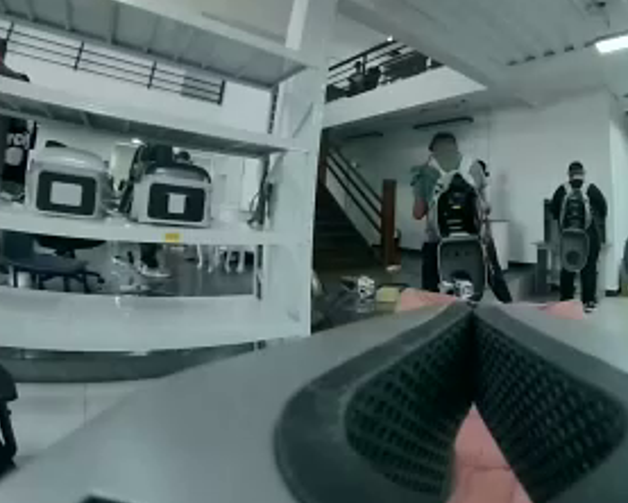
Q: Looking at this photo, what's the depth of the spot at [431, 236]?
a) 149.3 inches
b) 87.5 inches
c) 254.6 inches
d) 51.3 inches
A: b)
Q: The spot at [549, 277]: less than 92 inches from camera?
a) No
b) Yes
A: a)
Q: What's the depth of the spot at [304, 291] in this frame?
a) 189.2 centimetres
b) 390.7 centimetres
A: a)
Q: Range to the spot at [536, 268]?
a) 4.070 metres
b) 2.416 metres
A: a)
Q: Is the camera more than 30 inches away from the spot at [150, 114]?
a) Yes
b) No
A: a)
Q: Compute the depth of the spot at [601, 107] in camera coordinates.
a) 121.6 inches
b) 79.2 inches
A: a)
